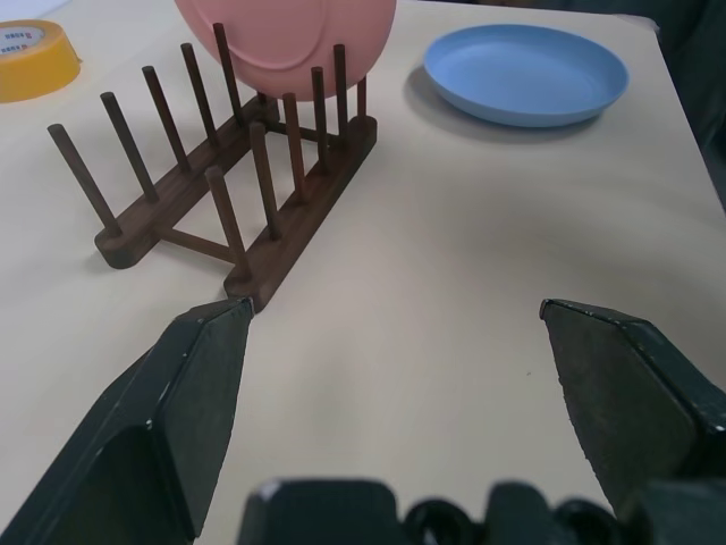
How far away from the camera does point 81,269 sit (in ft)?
0.918

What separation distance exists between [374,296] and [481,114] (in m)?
0.199

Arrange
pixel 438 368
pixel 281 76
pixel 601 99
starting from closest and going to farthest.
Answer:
pixel 438 368, pixel 281 76, pixel 601 99

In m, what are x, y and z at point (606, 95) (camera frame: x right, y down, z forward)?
(0.215, -0.156, 0.383)

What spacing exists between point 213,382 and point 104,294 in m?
0.229

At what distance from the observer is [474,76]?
42.1cm

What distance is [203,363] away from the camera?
0.072 meters

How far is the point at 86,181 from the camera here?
25.3 cm

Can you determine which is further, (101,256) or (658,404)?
(101,256)

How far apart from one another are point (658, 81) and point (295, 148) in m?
0.374

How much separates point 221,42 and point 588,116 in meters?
0.283

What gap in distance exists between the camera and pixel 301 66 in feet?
0.964

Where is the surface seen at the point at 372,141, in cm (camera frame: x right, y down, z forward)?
(1.1, -10.5, 34.9)

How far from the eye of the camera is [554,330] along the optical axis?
0.326ft

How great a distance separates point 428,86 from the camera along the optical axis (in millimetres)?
417

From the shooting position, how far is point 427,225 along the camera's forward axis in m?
0.302

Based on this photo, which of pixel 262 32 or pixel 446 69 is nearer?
pixel 262 32

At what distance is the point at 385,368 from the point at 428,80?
30.7 centimetres

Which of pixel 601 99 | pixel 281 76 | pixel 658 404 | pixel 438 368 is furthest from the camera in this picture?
pixel 601 99

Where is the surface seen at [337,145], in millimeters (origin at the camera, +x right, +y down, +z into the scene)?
(-16, -95, 329)

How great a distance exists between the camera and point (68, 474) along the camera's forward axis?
0.178 feet

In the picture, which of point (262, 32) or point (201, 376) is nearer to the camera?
point (201, 376)

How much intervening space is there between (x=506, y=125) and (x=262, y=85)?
203 millimetres
